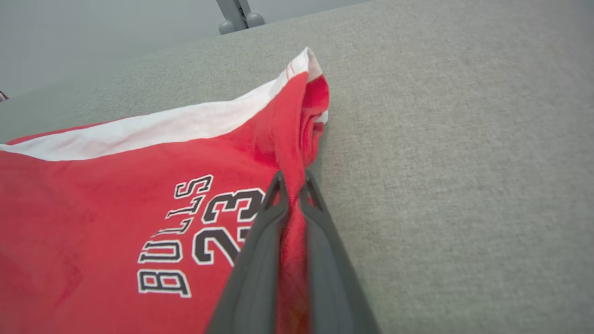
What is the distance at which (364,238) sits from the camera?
0.402 ft

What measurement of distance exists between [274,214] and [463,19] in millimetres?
245

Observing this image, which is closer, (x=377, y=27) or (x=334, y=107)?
(x=334, y=107)

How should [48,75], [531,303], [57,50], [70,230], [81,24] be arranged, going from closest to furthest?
[531,303] → [70,230] → [81,24] → [57,50] → [48,75]

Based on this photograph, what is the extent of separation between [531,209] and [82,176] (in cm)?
27.8

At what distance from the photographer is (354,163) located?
0.472ft

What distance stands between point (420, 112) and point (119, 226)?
20.5 cm

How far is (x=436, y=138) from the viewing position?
0.465ft

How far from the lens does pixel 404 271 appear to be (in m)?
0.112

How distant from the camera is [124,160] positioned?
155mm

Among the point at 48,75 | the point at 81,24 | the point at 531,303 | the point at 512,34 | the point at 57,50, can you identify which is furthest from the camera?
the point at 48,75

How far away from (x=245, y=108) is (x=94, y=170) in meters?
0.116

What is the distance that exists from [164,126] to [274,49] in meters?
0.131

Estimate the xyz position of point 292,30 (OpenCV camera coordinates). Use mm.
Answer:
(-4, -143, 244)

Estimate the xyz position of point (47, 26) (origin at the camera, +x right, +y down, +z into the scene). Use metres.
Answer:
(-0.608, -0.335, 0.513)

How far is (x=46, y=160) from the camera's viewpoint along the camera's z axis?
0.572 ft

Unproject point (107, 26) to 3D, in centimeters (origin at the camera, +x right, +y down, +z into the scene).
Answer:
(-45.0, -32.9, 52.1)

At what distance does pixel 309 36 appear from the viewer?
9.00 inches

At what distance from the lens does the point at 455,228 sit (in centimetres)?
11.6

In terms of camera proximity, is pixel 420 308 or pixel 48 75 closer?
pixel 420 308

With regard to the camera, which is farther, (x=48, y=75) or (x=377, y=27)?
(x=48, y=75)

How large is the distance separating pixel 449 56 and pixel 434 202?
0.126 m

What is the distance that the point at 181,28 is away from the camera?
531 millimetres
